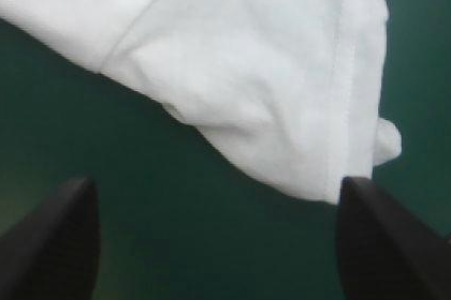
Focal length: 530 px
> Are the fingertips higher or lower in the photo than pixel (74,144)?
lower
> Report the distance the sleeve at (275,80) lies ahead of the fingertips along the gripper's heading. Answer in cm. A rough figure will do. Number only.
10
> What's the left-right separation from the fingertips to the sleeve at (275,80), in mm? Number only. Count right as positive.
+23
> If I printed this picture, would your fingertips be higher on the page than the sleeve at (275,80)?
no
